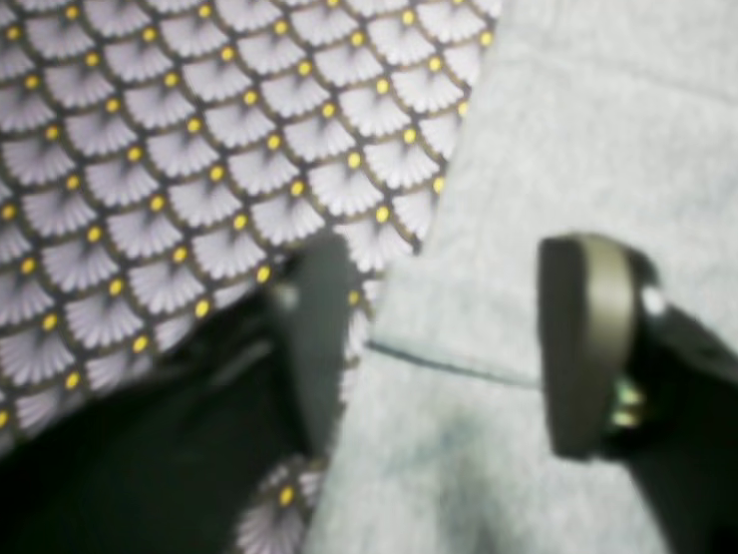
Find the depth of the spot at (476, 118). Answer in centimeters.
Approx. 24.6 centimeters.
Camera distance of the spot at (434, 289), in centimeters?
Approx. 21.4 centimeters.
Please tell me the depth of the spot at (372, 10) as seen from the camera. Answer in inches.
Approx. 10.8 inches.
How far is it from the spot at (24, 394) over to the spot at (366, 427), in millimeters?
Approx. 140 millimeters.
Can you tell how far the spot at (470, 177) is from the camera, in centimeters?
Approx. 23.7 centimeters.
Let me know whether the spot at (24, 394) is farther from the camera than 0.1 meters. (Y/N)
Y.
